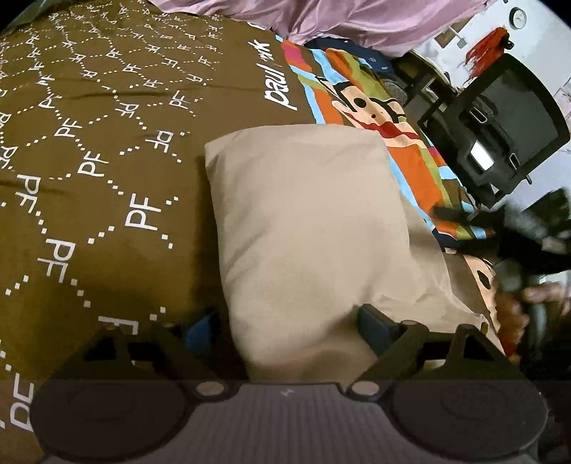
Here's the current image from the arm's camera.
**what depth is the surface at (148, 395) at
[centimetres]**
It's roughly 5.1 cm from the lens.

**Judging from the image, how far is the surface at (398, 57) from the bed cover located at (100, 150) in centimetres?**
151.6 cm or so.

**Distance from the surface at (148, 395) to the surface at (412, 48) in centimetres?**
Looks like 163.4 cm.

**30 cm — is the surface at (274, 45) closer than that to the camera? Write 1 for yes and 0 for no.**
0

